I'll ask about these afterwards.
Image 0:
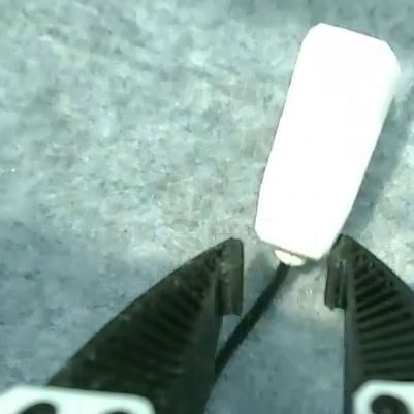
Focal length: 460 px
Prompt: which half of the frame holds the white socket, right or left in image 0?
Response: right

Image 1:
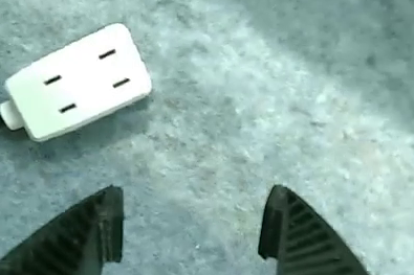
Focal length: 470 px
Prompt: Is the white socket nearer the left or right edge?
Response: left

